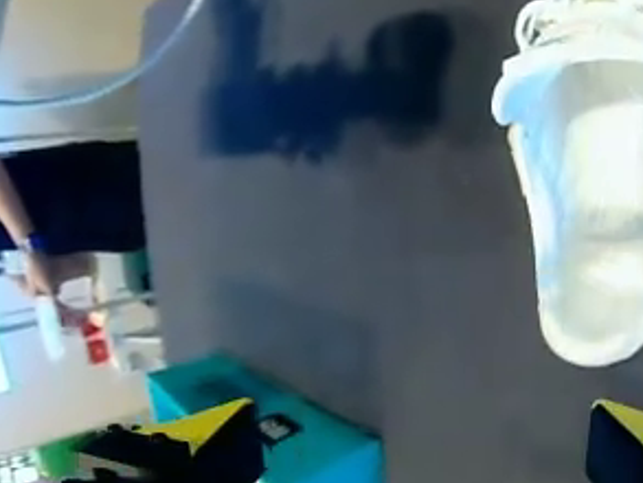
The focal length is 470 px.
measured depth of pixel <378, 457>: 479 mm.
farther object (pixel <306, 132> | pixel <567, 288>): Pixel <306, 132>.
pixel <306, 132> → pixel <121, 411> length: 2140 mm.
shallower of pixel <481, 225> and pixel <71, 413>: Pixel <481, 225>.
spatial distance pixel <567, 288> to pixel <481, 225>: 141 mm.
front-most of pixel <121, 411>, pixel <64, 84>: Pixel <64, 84>.
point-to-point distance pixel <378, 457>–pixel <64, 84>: 1909 mm.
